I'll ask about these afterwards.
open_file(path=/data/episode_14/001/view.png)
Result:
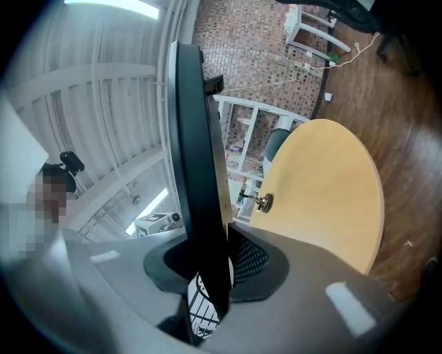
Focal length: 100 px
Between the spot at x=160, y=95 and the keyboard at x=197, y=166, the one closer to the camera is the keyboard at x=197, y=166.
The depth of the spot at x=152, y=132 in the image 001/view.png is 78 inches.
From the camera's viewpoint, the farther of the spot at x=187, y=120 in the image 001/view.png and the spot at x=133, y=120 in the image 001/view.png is the spot at x=133, y=120 in the image 001/view.png.
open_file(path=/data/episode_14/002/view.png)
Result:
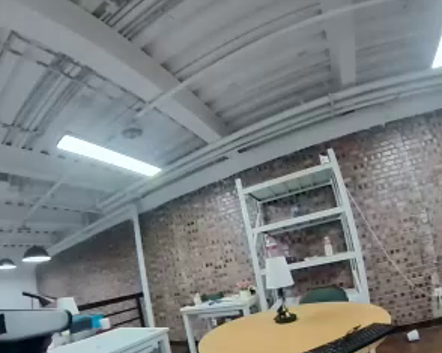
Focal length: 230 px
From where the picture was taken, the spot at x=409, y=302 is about 71 inches away.
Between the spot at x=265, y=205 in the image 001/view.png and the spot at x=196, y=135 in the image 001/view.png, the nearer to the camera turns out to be the spot at x=196, y=135 in the image 001/view.png.
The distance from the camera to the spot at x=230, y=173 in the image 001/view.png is 97 inches.
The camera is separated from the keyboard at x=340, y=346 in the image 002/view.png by 23 inches.
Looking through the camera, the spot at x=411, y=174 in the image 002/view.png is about 87 inches away.
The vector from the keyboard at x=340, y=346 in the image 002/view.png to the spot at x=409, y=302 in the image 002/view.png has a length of 84 inches.
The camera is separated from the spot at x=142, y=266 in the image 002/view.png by 137 inches.
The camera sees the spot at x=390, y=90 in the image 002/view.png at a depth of 87 inches.
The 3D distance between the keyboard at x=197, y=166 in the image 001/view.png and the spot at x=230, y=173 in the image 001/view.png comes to 95 inches.
